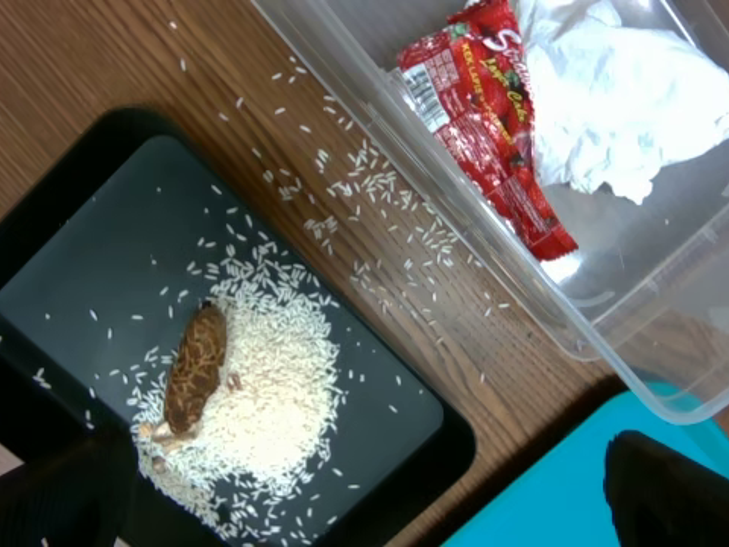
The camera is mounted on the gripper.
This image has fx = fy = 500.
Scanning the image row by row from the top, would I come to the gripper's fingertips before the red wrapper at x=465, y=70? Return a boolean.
False
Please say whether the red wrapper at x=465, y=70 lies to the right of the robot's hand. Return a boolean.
True
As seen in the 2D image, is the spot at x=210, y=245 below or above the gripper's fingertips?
Above
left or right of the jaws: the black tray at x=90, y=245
left
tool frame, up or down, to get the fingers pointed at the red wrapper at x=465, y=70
up
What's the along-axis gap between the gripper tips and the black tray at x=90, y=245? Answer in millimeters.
189
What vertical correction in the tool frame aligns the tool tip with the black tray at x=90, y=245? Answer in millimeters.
36 down
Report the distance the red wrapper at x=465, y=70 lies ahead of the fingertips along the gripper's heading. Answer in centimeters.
19.5
